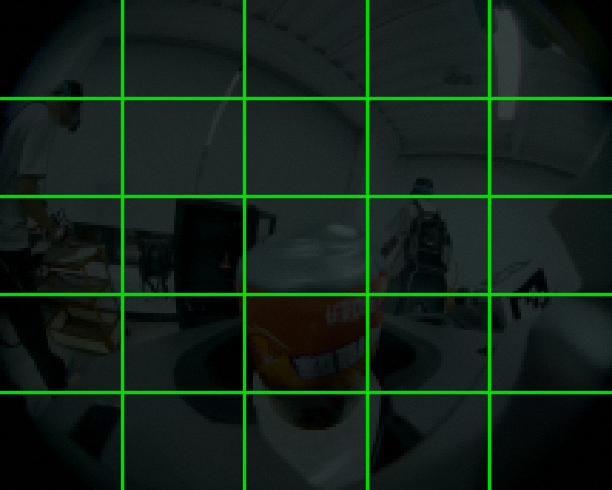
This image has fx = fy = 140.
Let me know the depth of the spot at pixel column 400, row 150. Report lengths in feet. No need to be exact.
Approx. 7 feet
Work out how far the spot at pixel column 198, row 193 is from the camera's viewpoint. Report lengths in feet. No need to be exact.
Approx. 3 feet
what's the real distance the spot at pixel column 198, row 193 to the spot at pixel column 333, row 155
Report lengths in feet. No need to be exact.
Approx. 5 feet
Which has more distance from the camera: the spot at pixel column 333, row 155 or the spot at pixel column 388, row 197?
The spot at pixel column 388, row 197
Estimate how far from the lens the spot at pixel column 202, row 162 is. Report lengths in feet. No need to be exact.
Approx. 3 feet
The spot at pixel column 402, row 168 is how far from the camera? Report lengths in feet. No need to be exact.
Approx. 7 feet
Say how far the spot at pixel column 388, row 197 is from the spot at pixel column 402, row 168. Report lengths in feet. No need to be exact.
Approx. 2 feet
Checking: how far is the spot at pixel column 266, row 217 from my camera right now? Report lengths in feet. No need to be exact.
Approx. 3 feet
